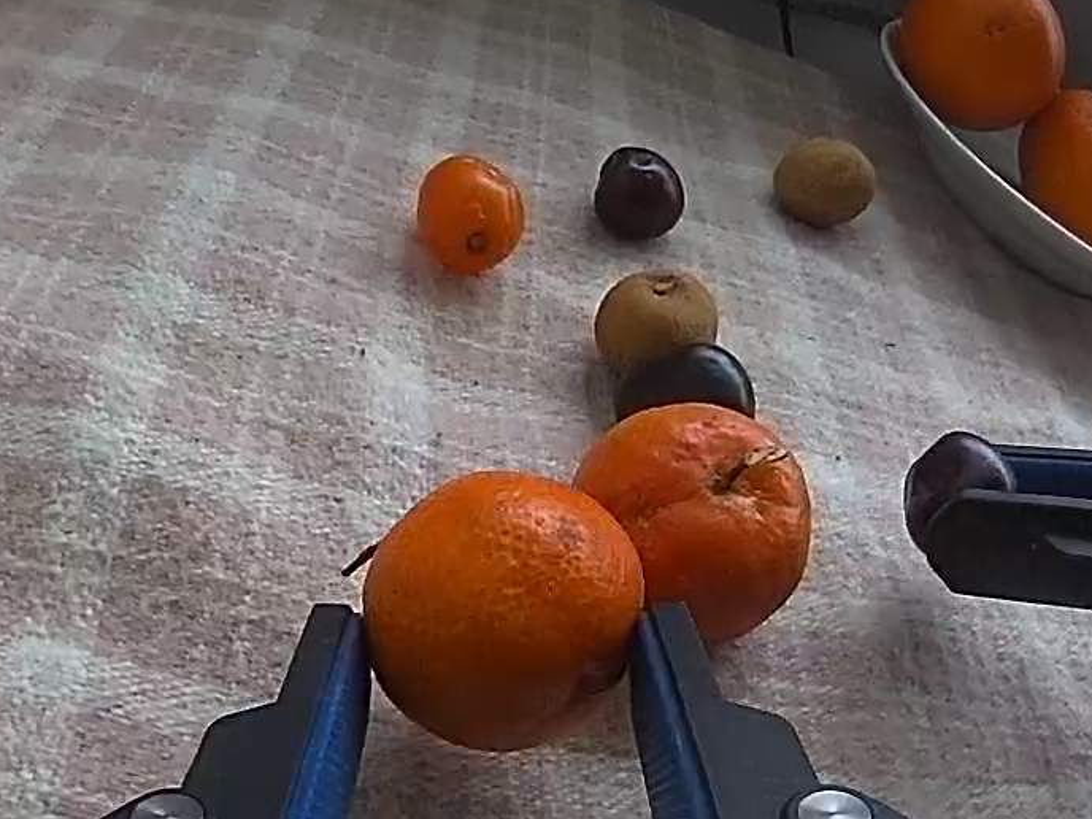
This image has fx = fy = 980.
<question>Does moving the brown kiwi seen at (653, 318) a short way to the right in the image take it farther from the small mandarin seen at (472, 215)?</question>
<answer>yes</answer>
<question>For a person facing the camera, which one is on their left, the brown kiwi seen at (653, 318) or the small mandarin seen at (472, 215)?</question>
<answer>the brown kiwi</answer>
